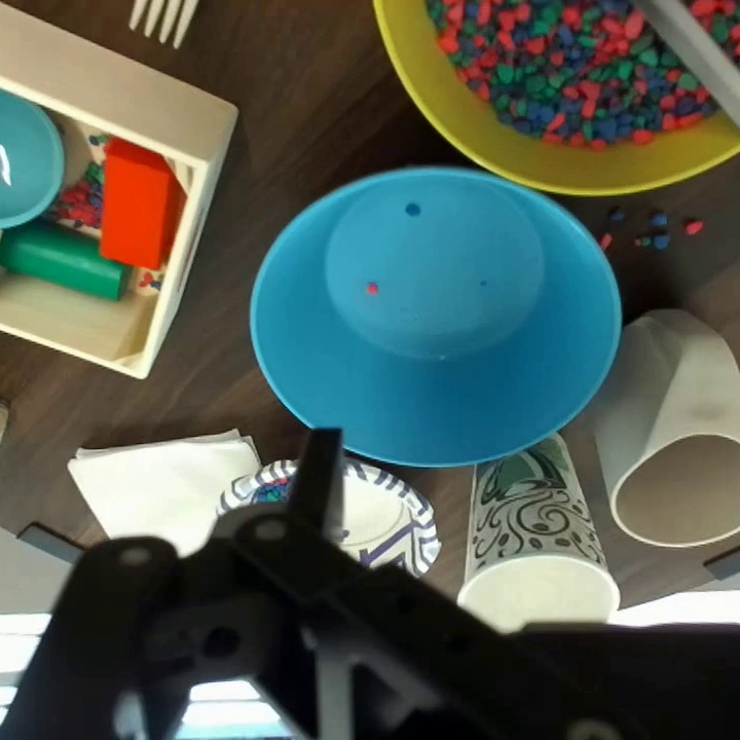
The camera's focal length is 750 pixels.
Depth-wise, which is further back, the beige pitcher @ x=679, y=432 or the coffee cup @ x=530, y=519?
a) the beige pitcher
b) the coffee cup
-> b
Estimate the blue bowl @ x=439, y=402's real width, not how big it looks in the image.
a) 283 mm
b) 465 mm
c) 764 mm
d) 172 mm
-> d
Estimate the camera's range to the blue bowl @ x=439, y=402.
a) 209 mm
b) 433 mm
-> b
